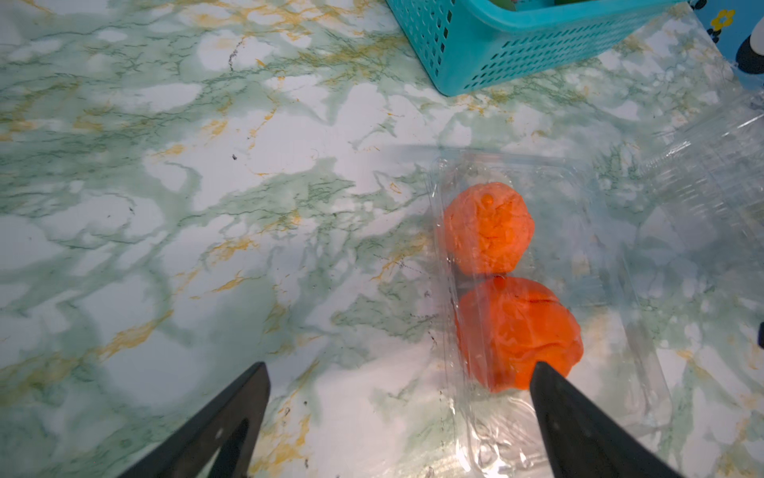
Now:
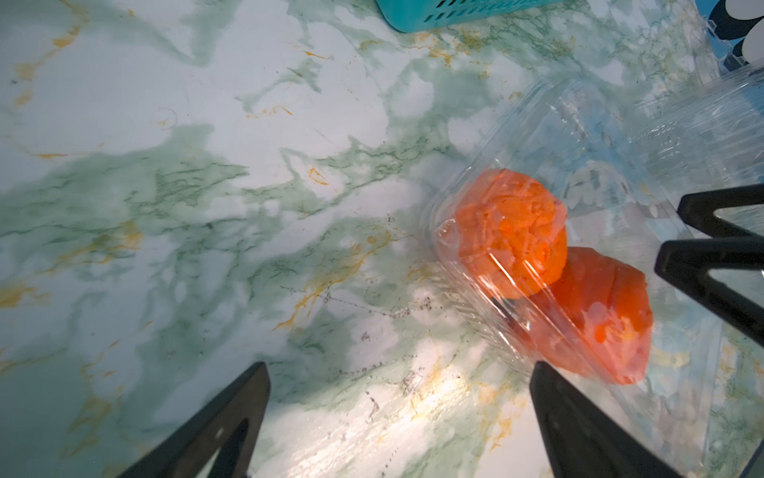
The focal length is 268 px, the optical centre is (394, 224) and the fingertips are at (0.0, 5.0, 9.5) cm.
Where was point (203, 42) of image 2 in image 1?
[332, 112]
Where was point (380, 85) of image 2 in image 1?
[434, 131]
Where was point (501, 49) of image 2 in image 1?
[523, 101]
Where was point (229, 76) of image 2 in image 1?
[345, 130]
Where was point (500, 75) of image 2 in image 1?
[523, 119]
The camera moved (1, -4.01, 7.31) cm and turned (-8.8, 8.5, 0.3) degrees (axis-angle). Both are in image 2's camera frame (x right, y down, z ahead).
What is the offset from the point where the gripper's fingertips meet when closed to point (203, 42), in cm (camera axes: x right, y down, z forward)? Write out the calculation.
Match in image 1: (332, 112)
Lens distortion: small
Without the rotation = (332, 112) rotated by (8.8, -8.5, -0.3) degrees = (280, 53)
Parallax in x = 280 - 203 = 77 px
Pixels from centre = 280 - 394 = -114 px
Depth = (focal length · move right - pixels from centre · move ahead) / parallax = (268 · 1 - (-114) · 7.31) / 77 = (268 - (-833.34)) / 77 = 1101.34 / 77 = 14.3 cm
Right of the camera ≈ -10.3 cm
Down from the camera ≈ -9.1 cm
Offset = (right, down, depth) - fingertips = (-10.3, -9.1, 14.3) - (0.0, 5.0, 9.5) = (-10.3, -14.1, 4.8) cm
Between the fingers? no
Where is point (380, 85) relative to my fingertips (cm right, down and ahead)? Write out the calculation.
Match in image 1: (434, 131)
Lens distortion: small
Without the rotation = (434, 131) rotated by (8.8, -8.5, -0.3) degrees = (395, 83)
Parallax in x = 395 - 380 = 15 px
Pixels from centre = 395 - 394 = 1 px
Depth = (focal length · move right - pixels from centre · move ahead) / parallax = (268 · 1 - 1 · 7.31) / 15 = (268 - 7.31) / 15 = 260.69 / 15 = 17.4 cm
Right of the camera ≈ -0.9 cm
Down from the camera ≈ -8.4 cm
Offset = (right, down, depth) - fingertips = (-0.9, -8.4, 17.4) - (0.0, 5.0, 9.5) = (-0.9, -13.4, 7.9) cm
Between the fingers? no
